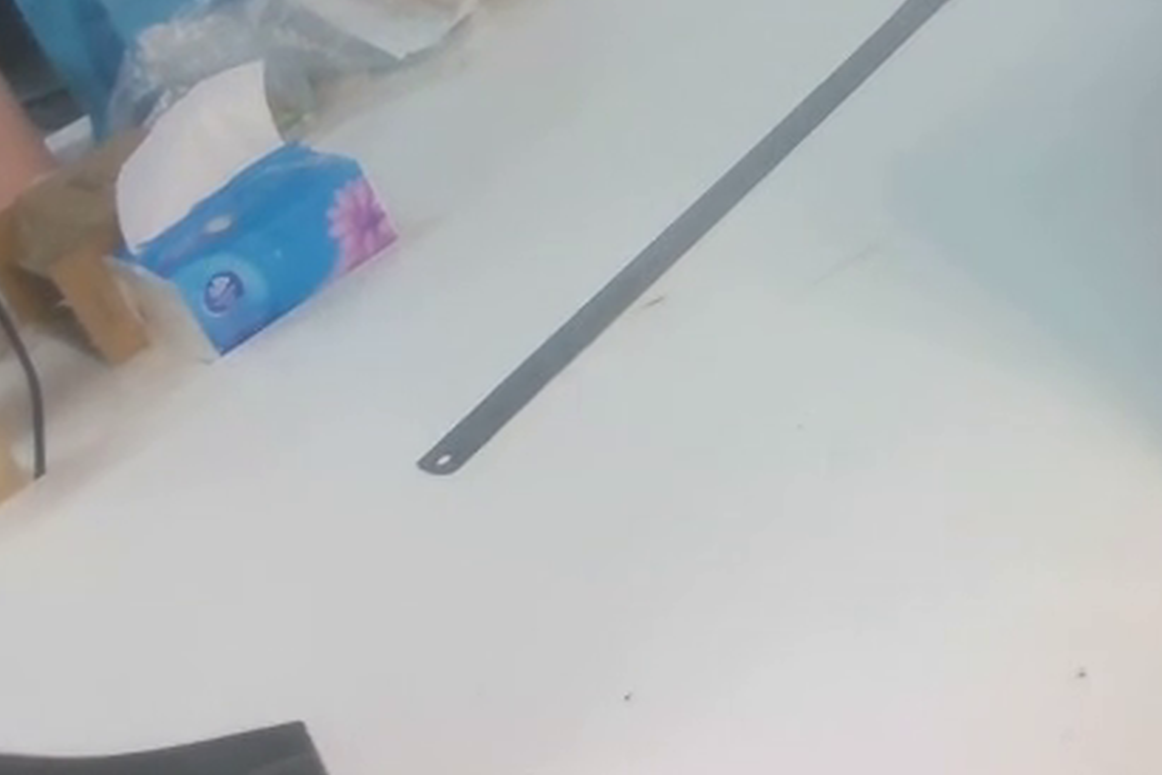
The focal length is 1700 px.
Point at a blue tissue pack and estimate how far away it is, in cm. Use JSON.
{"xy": [301, 216], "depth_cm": 100.6}
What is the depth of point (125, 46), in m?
1.35
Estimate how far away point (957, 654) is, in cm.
60.1
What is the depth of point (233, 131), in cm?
103.7
